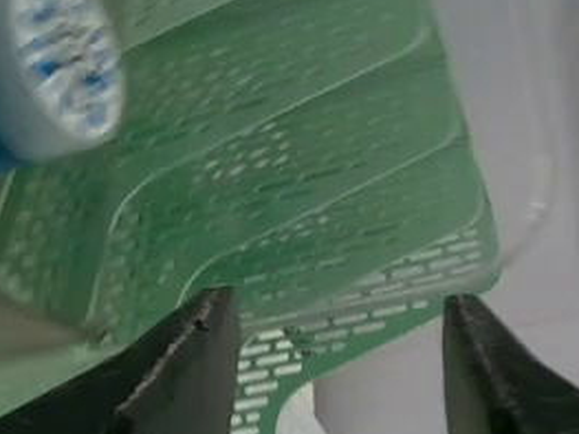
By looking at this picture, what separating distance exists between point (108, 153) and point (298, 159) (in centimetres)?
15.9

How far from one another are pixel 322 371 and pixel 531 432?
588 millimetres

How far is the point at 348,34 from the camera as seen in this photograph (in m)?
0.523

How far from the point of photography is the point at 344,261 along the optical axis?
2.169ft

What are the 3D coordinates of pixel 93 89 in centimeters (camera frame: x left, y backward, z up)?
(6.4, -29.1, 4.2)

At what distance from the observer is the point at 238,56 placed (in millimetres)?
547

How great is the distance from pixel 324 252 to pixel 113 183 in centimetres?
20.2

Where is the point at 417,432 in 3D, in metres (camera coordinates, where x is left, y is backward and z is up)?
(-0.157, -1.043, -0.262)

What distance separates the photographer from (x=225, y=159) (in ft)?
2.104

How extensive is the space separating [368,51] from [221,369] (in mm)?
393

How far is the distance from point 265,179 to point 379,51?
17.3cm

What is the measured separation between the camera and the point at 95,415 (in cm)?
9.3

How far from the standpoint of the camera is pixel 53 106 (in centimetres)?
26.8

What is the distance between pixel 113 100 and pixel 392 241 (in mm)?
399

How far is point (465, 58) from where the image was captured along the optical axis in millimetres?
721

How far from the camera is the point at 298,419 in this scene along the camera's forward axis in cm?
95.3

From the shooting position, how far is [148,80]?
564 mm

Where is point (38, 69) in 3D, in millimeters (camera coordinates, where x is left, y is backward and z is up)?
(74, -265, 44)
